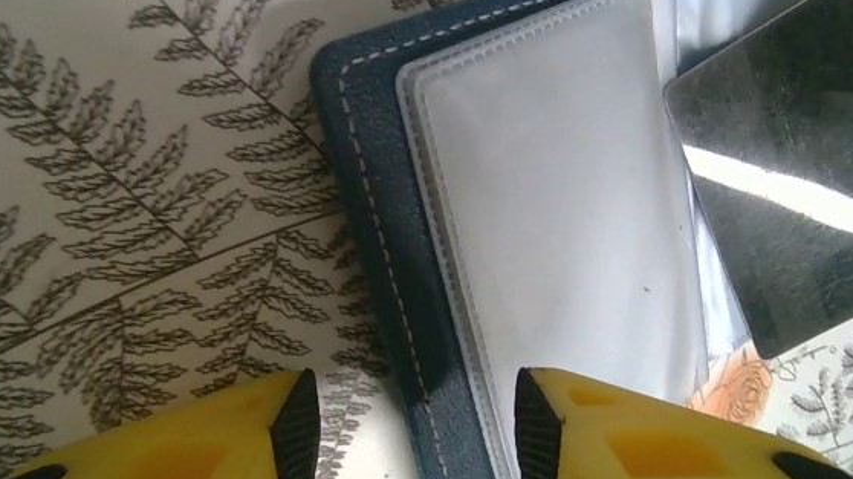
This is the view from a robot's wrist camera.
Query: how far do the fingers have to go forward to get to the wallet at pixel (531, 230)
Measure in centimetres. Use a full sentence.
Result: Measured along the approach axis, the fingertips are short of the wallet at pixel (531, 230) by 1.9 cm.
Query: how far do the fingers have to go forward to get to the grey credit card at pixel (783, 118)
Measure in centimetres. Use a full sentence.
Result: Measured along the approach axis, the fingertips are short of the grey credit card at pixel (783, 118) by 5.0 cm.
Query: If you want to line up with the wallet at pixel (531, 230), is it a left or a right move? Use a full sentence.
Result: In this image, the wallet at pixel (531, 230) sits on the gripper's right.
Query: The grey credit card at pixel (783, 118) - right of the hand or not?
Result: Yes
